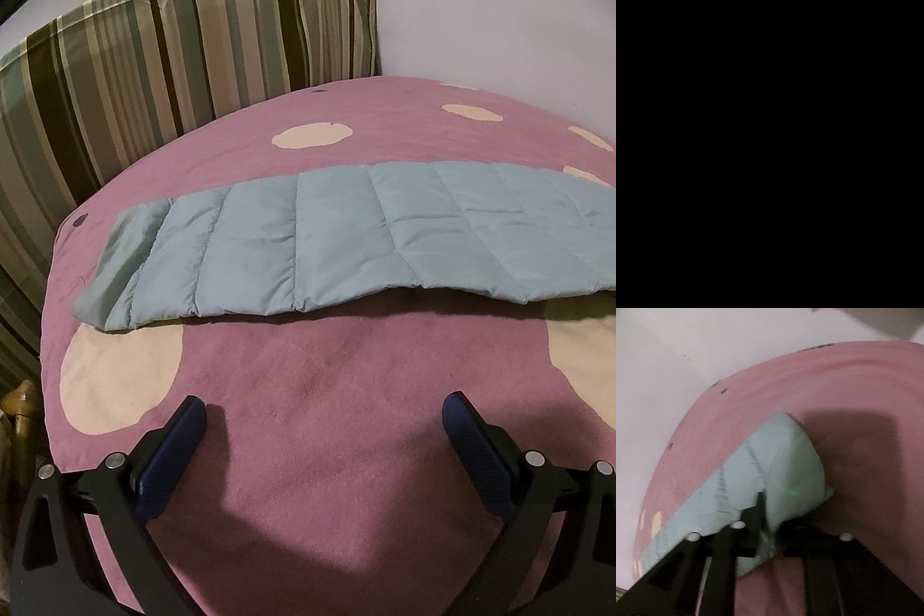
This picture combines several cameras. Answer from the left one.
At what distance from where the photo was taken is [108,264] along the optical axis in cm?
16.9

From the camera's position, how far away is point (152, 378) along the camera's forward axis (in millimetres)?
125

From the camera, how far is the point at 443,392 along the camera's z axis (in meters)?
0.102

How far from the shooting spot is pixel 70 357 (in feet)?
0.473

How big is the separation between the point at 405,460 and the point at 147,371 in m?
0.123

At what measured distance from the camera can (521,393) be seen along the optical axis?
9.4 centimetres

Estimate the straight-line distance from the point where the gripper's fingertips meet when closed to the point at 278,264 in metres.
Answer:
0.065

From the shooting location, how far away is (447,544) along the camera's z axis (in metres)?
0.063

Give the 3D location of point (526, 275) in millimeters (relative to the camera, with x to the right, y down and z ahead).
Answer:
(101, -16, 108)

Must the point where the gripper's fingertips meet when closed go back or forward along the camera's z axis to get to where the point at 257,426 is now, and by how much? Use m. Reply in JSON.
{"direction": "back", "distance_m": 0.026}

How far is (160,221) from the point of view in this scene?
0.632 feet

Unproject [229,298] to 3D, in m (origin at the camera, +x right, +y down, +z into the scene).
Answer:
(-0.037, -0.004, 0.136)

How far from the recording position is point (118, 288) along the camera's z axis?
159 millimetres

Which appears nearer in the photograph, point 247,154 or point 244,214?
point 244,214

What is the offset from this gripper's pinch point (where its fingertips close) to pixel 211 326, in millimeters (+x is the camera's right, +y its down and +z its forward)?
(-53, -30, 10)

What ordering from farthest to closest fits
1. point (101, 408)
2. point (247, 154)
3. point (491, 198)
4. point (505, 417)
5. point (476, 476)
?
point (247, 154)
point (491, 198)
point (101, 408)
point (505, 417)
point (476, 476)

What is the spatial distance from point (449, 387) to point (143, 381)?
13.9 cm

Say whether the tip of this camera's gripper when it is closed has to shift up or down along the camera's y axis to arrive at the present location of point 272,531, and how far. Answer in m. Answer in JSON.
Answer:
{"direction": "down", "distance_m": 0.035}

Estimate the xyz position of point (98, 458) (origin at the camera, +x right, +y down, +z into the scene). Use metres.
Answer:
(-0.100, 0.069, 0.098)

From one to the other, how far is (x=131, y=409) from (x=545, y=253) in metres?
0.219

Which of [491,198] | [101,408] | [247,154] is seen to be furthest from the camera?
[247,154]

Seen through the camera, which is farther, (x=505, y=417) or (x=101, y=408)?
(x=101, y=408)

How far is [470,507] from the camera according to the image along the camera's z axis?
0.228 feet

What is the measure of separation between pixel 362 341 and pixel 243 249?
0.081 metres

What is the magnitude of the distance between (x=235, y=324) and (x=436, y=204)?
13.3 centimetres

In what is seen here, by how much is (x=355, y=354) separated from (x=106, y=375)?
0.435ft

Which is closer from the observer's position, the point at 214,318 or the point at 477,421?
the point at 477,421
